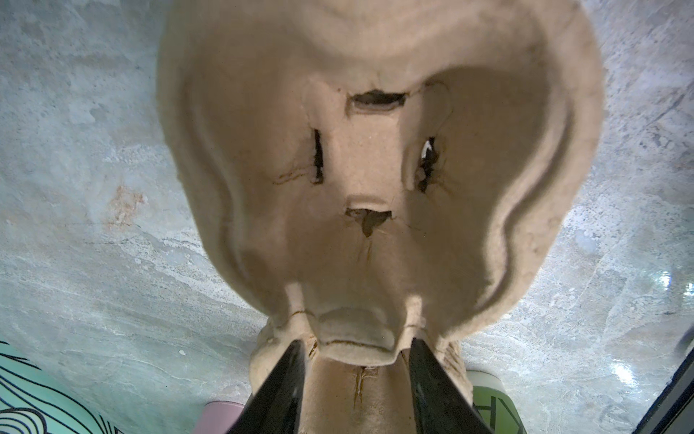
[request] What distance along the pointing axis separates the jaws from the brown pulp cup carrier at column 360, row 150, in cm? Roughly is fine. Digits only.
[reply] 4
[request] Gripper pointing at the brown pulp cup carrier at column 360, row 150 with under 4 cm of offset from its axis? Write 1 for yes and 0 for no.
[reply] 0
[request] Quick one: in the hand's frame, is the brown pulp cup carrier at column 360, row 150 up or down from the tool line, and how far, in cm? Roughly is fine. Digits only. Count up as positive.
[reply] 6
